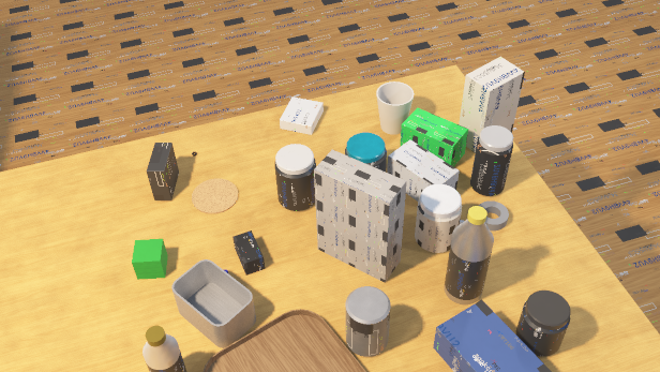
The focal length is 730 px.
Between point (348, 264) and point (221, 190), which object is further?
point (221, 190)

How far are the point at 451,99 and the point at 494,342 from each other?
69.4 centimetres

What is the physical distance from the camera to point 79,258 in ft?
4.64

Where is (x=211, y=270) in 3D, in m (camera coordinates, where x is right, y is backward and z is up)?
(-0.218, -1.336, -0.156)

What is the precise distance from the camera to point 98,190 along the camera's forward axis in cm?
154.2

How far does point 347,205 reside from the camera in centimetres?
127.1

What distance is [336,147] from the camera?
1.62 metres

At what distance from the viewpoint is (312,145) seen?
162.3cm

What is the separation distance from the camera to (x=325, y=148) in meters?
1.61

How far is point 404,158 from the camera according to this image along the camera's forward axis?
1485 millimetres

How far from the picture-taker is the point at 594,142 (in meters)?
2.70

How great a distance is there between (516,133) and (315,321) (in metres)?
1.67

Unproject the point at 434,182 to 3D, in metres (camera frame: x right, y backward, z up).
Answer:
(0.204, -1.437, 0.006)

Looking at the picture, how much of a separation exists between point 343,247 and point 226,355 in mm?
290

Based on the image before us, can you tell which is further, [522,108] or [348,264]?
[522,108]

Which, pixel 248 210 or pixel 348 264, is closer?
pixel 348 264

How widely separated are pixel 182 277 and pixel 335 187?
31.9cm

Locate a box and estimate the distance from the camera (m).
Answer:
(359, 214), 1.270 m
